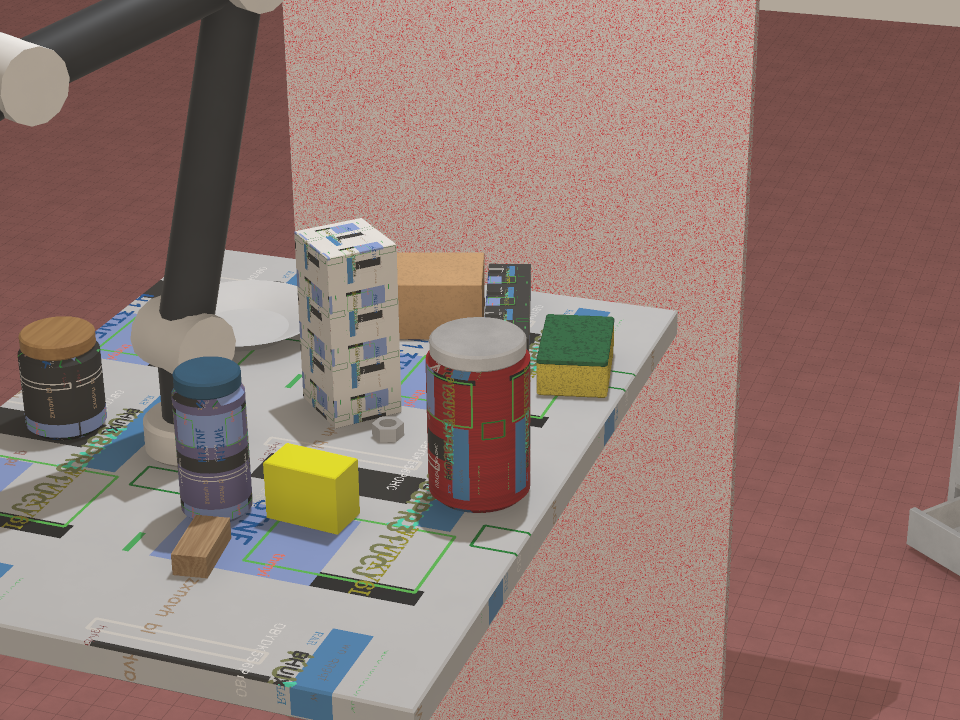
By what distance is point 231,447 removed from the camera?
1670 mm

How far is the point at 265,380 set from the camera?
6.402ft

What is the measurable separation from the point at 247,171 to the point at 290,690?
3660 millimetres

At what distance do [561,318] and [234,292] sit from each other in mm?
366

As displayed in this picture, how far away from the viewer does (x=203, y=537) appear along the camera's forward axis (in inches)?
64.70

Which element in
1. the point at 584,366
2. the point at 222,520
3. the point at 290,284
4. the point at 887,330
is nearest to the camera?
the point at 222,520

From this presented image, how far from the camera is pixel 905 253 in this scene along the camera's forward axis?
14.832ft

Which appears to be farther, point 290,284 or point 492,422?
point 290,284

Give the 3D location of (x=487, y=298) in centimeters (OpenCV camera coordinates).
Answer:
(0.8, -6.3, 202.6)

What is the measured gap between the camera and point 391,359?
185.7 cm

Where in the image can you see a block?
(311,488)

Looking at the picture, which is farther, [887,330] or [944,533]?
[887,330]

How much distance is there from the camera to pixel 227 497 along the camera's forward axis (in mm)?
1687

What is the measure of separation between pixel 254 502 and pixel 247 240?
2945 millimetres

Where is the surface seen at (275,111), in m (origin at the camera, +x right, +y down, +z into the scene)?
(-0.562, -0.683, 5.474)

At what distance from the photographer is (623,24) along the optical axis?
2263 millimetres

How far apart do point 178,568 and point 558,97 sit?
3.000 ft

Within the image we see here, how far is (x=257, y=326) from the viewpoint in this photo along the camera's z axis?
80.94 inches
